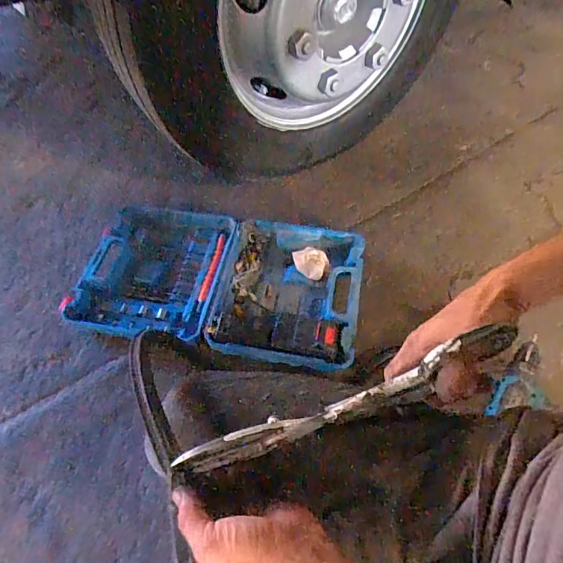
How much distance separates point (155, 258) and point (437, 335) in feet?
1.93

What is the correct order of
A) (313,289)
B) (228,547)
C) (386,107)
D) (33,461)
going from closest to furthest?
(228,547) → (33,461) → (313,289) → (386,107)

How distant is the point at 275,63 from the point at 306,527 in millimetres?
699

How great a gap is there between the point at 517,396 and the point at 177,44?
759 millimetres

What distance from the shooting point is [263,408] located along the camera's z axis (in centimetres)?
68.7

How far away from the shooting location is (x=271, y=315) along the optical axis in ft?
2.47

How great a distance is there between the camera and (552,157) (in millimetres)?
1111

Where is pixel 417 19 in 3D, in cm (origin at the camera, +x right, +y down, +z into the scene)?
(26.2, -50.6, 84.4)

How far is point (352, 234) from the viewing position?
2.779ft

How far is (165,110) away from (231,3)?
0.782 feet

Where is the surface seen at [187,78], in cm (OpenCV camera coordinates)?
(-16.3, -35.4, 76.0)

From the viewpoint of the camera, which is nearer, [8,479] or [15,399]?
[8,479]

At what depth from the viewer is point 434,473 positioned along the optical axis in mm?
374

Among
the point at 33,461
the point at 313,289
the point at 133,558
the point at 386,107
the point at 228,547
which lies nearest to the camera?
the point at 228,547

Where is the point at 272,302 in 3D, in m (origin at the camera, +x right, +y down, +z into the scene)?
(-0.015, 0.038, 0.772)

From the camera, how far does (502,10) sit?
3.502 feet

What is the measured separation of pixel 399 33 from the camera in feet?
2.75

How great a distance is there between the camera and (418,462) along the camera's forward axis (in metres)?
0.38

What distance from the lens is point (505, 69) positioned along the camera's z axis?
4.049 feet

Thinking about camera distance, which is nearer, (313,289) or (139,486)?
(139,486)

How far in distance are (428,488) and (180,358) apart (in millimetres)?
435

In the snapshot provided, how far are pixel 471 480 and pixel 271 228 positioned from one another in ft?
1.94
